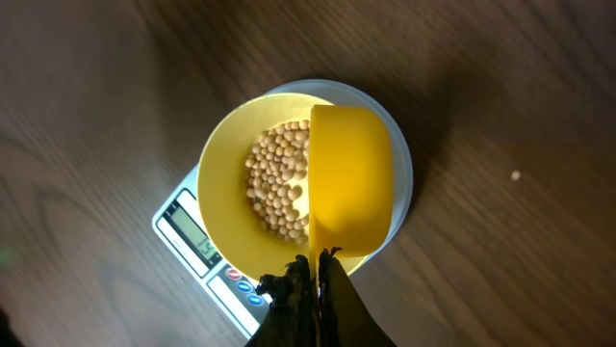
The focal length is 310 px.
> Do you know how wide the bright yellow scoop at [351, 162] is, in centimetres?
about 3.3 centimetres
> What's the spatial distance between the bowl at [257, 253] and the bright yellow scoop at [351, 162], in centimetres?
about 12.5 centimetres
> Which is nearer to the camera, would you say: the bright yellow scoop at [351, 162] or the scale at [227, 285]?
the bright yellow scoop
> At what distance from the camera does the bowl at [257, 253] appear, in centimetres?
about 21.3 centimetres
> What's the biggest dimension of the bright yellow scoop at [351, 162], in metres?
about 0.058 metres
